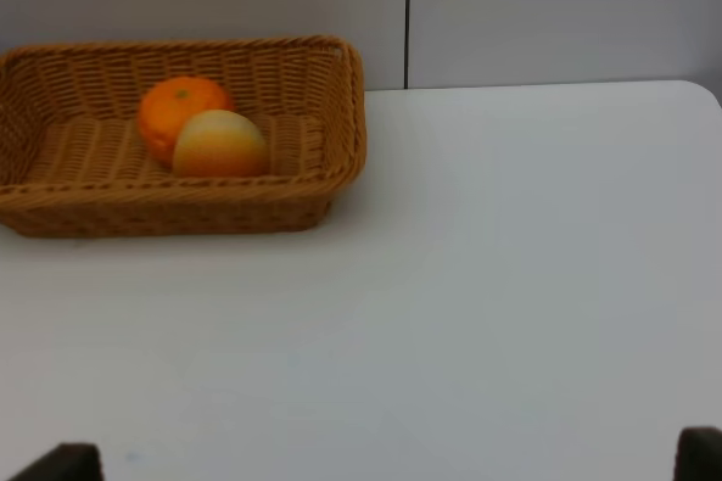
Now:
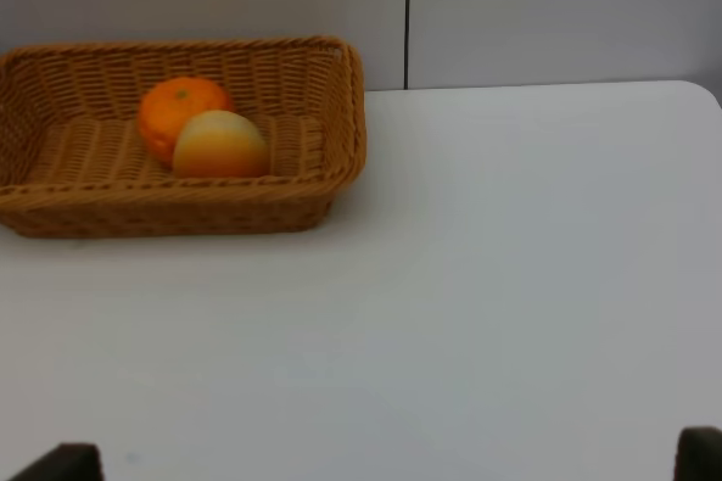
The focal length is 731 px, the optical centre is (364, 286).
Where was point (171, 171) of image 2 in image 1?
[170, 170]
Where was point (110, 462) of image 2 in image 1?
[109, 462]
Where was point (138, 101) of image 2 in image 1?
[138, 101]
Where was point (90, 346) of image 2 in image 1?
[90, 346]
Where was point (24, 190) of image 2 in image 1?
[24, 190]
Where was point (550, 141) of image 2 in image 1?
[551, 141]
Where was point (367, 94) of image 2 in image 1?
[367, 94]
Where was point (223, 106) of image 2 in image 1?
[223, 106]
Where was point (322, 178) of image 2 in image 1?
[322, 177]
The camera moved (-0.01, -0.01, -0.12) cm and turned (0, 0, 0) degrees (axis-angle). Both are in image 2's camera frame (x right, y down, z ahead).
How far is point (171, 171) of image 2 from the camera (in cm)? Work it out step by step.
Same point in image 1: (170, 170)
Lens distortion: small
Without the rotation = (170, 170) rotated by (0, 0, 0) degrees = (170, 170)
Disparity in x = 170 - 171 = -1 px, too small to triangulate
Depth by eye ≈ 58.7 cm
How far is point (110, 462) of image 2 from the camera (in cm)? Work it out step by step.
Same point in image 1: (109, 462)
Lens distortion: small
Without the rotation = (109, 462) rotated by (0, 0, 0) degrees = (109, 462)
Disparity in x = 109 - 110 = -1 px, too small to triangulate
Depth by eye ≈ 42.7 cm
